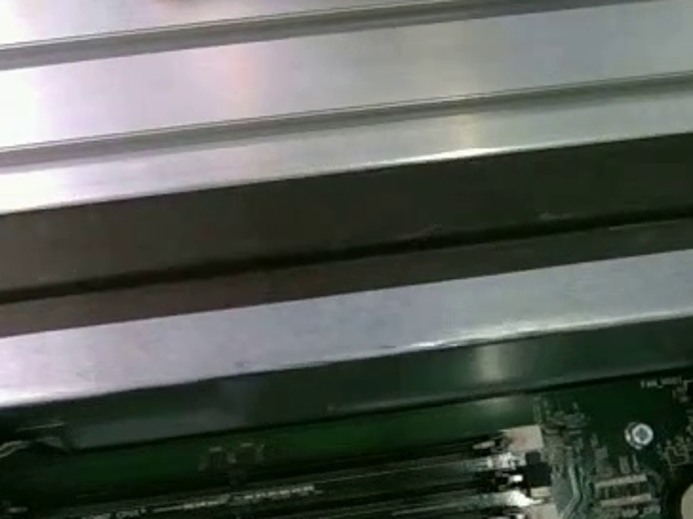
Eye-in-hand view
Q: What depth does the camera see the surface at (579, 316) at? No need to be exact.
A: Maybe 8 centimeters.
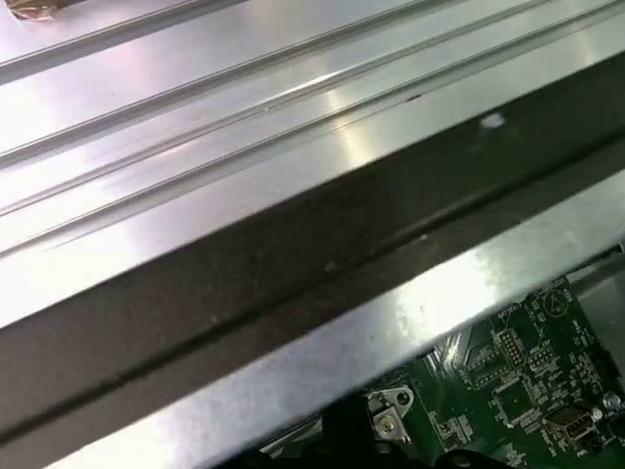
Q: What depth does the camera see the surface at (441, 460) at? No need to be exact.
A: Maybe 11 centimeters.
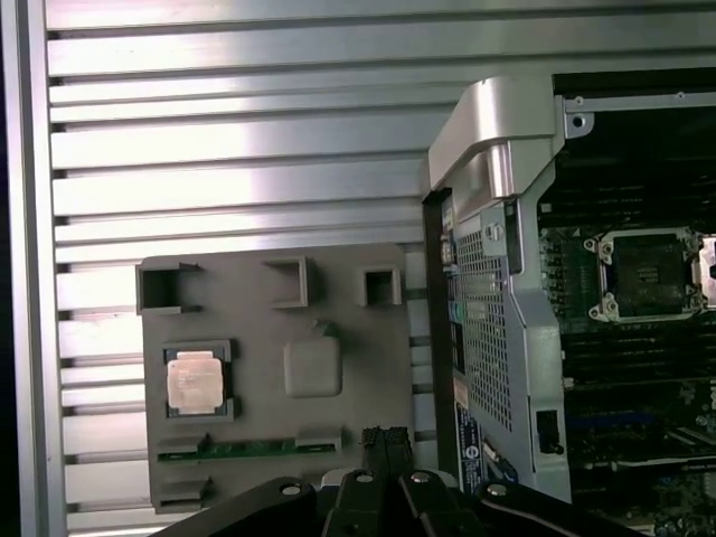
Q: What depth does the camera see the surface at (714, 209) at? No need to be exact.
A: Maybe 36 centimeters.
